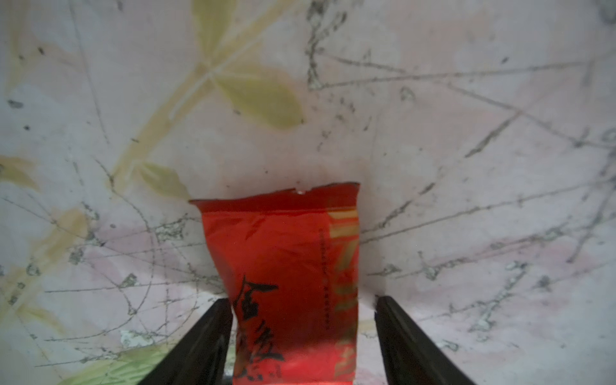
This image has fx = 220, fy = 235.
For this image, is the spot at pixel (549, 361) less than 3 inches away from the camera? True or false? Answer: false
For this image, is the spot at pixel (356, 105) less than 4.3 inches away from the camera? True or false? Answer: true
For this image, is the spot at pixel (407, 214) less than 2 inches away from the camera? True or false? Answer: false
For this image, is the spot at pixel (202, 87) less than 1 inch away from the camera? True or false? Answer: false
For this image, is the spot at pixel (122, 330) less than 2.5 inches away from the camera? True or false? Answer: false
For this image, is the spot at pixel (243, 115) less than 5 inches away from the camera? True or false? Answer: true
